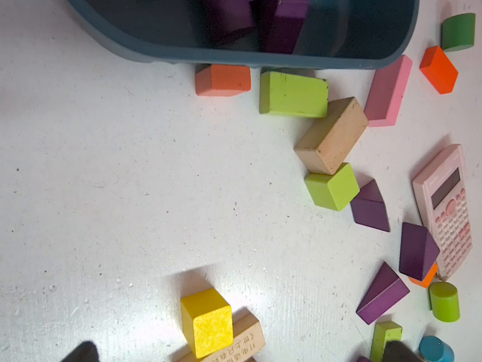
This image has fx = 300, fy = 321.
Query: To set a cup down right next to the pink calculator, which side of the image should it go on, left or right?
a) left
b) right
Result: b
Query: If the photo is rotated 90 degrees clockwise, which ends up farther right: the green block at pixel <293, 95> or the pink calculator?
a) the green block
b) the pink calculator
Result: a
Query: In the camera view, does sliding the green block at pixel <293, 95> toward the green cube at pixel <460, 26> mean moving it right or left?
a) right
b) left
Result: a
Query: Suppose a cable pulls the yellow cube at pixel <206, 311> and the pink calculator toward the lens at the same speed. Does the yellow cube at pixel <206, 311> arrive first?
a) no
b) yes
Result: b
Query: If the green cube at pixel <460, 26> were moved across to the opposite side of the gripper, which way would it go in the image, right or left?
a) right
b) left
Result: b
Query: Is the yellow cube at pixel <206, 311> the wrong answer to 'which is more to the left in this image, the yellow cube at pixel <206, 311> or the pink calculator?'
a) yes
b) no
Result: b
